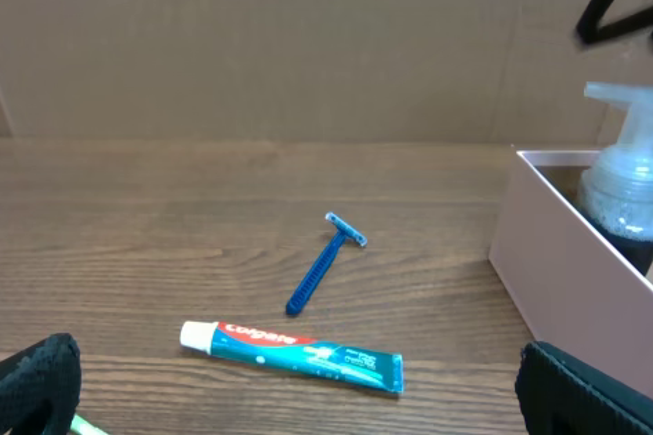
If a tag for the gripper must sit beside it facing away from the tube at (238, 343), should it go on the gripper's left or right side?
Right.

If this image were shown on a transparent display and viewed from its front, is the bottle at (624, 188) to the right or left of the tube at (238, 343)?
Right.

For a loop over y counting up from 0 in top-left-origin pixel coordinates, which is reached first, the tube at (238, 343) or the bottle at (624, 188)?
The bottle.

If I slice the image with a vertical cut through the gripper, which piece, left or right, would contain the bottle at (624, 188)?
Right.

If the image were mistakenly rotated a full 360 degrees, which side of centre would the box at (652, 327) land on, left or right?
Right.

